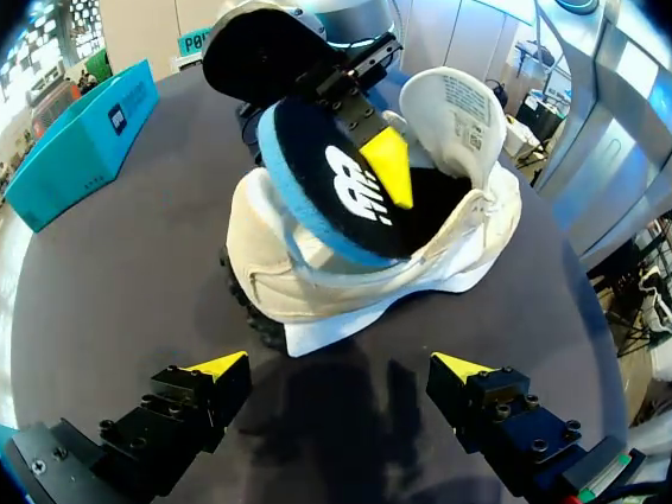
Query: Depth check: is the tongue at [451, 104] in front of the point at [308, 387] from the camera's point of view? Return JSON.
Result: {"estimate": true}
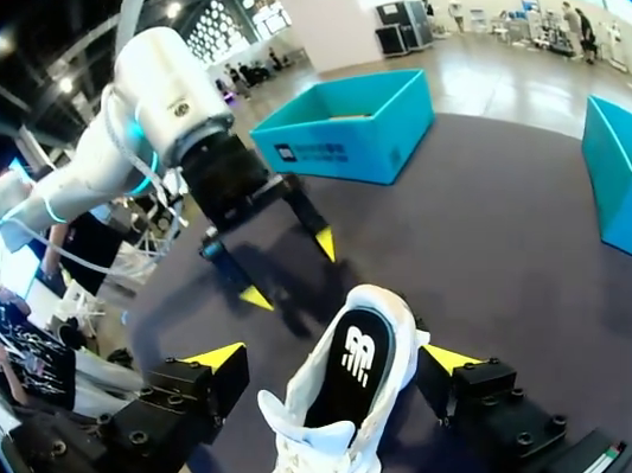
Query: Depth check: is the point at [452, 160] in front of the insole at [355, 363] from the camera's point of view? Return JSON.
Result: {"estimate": false}
